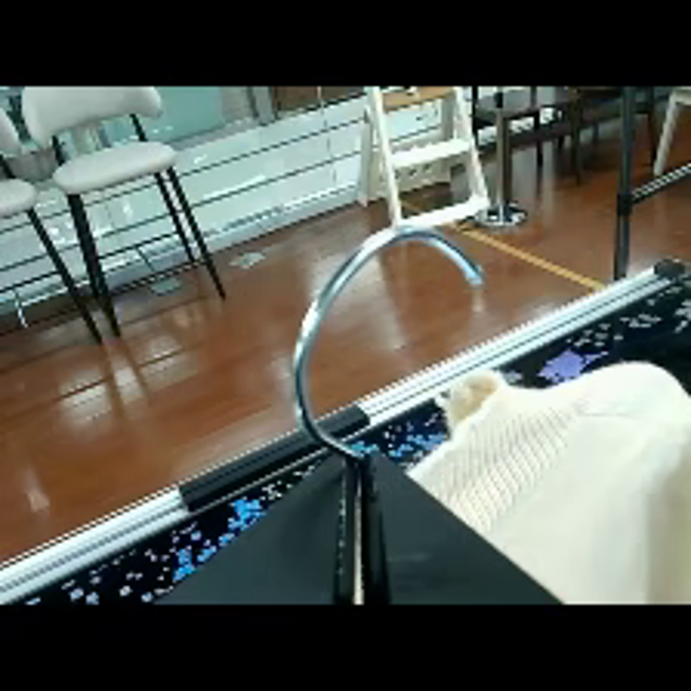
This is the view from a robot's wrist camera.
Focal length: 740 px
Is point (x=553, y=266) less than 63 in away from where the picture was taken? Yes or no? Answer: no
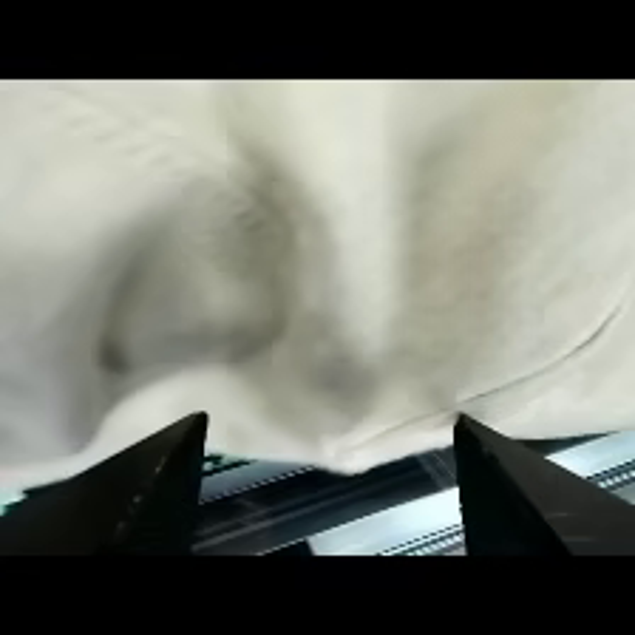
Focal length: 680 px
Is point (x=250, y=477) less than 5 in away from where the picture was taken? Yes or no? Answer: no
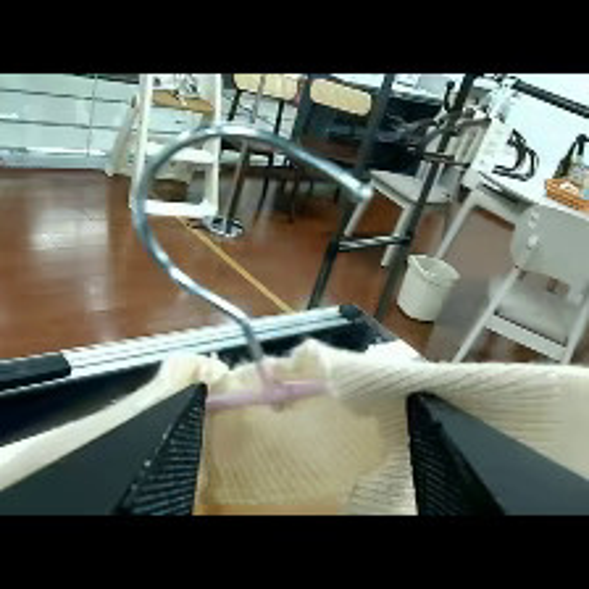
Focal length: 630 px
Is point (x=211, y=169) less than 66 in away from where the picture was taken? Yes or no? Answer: no
